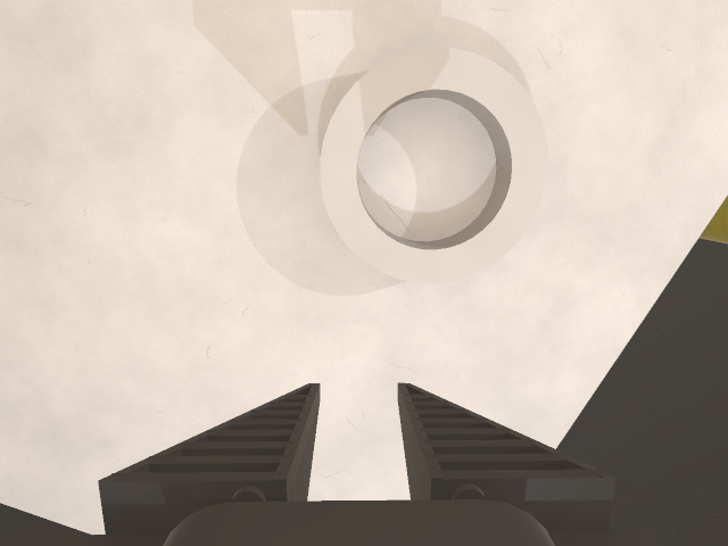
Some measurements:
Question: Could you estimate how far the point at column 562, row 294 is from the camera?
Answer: about 9.7 inches

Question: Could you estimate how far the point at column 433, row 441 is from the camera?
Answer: about 3.3 inches

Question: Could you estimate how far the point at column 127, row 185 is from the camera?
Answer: about 8.9 inches

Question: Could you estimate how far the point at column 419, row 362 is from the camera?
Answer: about 10.0 inches

